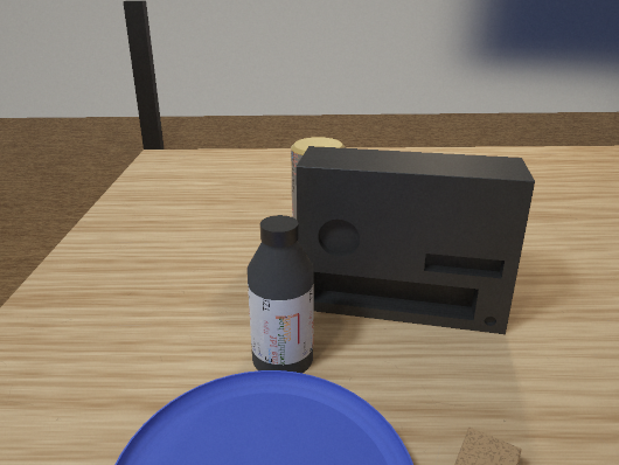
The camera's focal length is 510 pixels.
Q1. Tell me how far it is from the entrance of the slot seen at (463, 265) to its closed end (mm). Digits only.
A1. 12

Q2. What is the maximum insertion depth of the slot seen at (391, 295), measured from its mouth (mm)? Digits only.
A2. 22

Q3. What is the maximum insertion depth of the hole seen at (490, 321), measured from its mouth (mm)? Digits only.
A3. 5

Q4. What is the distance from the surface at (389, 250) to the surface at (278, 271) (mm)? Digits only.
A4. 125

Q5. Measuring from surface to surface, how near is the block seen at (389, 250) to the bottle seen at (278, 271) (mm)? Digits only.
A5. 44

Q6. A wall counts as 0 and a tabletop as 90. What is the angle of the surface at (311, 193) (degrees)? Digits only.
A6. 0

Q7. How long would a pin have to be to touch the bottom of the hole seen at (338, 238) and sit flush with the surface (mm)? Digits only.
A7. 8

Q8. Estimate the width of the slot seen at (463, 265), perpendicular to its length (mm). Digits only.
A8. 18

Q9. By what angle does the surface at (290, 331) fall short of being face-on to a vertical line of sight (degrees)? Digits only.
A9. 90

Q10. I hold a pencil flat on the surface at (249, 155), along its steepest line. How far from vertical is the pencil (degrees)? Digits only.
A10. 90

